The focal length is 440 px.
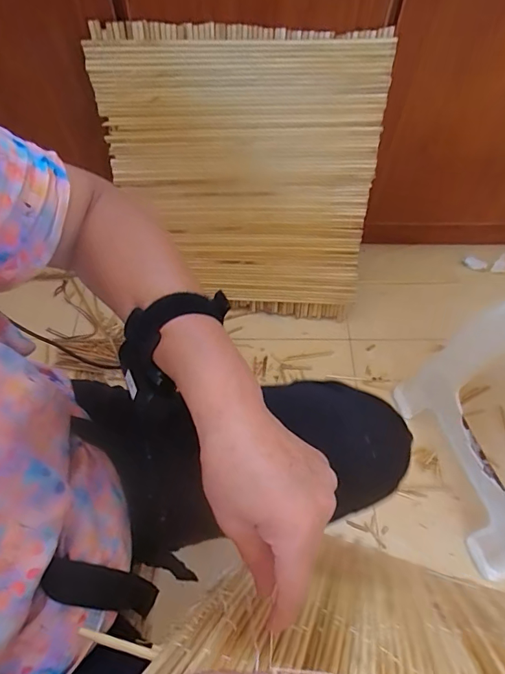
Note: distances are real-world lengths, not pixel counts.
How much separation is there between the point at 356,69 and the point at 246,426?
23.32 inches

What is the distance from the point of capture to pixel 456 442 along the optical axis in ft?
2.306

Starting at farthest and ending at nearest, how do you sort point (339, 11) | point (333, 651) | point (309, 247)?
point (309, 247), point (339, 11), point (333, 651)

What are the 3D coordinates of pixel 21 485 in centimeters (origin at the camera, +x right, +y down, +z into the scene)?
(-15.5, 9.9, 29.2)

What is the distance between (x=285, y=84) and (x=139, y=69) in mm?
214

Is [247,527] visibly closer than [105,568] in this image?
Yes

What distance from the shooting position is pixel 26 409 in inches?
11.50

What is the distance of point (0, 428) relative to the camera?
0.883 feet

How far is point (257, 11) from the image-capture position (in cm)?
58.3

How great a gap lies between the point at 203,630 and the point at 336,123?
67.7 cm

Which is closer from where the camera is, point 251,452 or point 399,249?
point 251,452

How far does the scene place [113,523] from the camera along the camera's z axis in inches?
15.24

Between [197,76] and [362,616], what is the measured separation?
690 mm

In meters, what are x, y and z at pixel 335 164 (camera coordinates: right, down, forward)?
(0.137, -0.284, 0.722)

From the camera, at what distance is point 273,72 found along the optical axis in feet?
2.096

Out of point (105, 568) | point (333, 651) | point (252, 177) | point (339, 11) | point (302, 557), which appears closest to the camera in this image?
point (302, 557)

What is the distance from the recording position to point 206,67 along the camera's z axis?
2.078 ft

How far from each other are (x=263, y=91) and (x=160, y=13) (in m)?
0.169

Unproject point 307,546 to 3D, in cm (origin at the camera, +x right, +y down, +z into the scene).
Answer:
(3.1, 11.8, 24.6)

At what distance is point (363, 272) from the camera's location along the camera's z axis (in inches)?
38.61

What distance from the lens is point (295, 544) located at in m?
0.244

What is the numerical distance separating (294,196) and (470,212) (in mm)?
414

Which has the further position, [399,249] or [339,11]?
[399,249]
